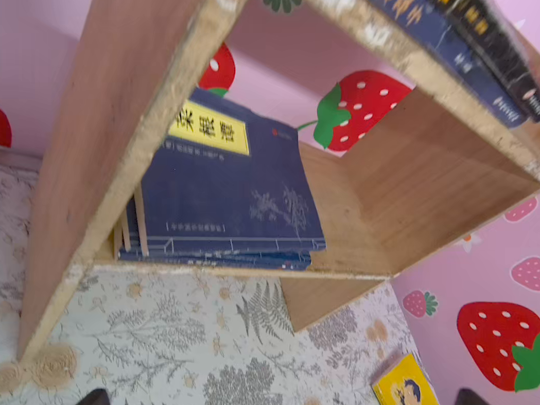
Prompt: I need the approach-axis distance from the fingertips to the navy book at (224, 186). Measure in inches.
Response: About 7.6 in

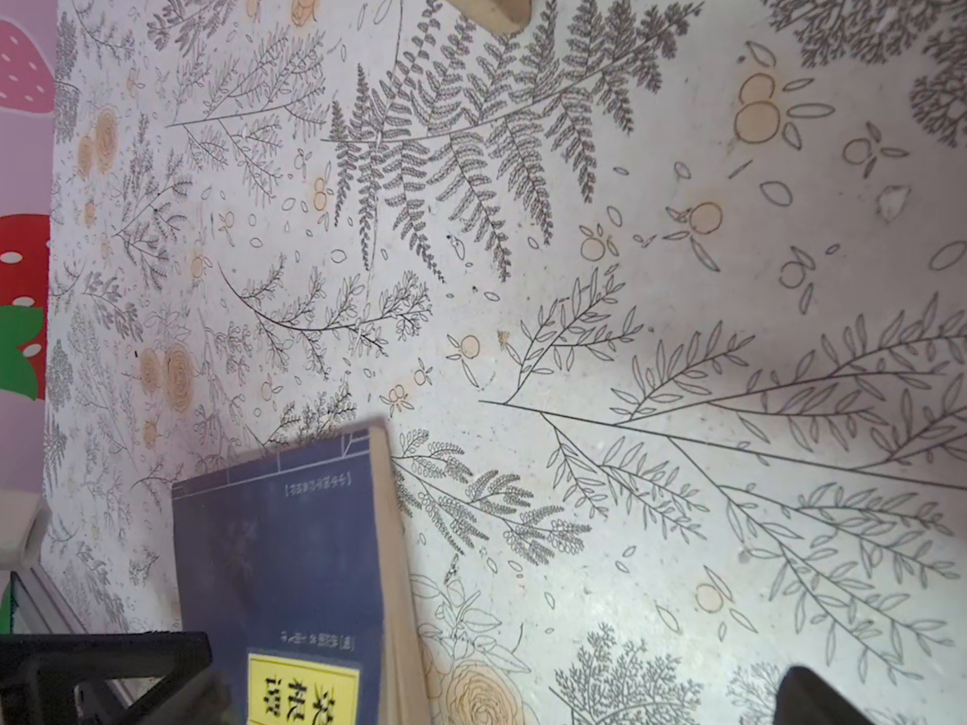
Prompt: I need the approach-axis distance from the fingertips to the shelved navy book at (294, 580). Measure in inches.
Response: About 5.0 in

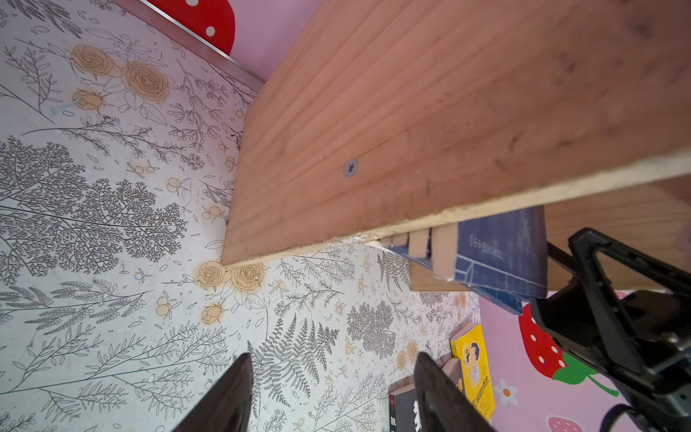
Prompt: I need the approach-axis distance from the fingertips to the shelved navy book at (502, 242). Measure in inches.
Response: About 2.0 in

